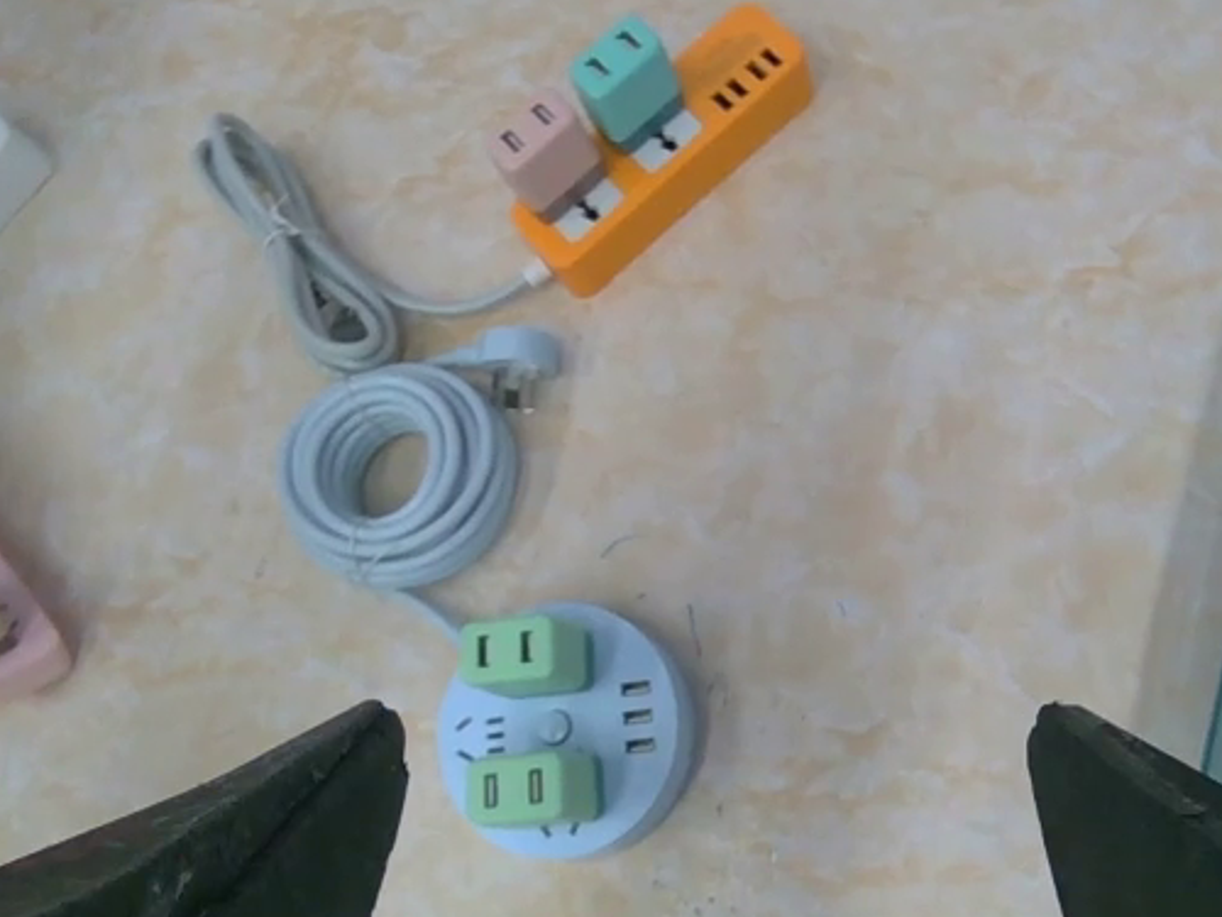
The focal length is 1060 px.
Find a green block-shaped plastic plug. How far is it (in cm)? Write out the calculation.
Location: (531, 791)
Edge pixels: (468, 789), (600, 789)
Size in pixels = 600 - 468 = 132 px
True size ≈ 5.0 cm
Depth = focal length * true size / size in pixels = 1060 * 5.0 / 132 = 40.2 cm
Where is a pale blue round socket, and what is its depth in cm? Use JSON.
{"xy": [646, 744], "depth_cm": 44.0}
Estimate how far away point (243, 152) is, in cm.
55.0
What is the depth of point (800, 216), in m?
0.509
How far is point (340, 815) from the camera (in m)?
0.122
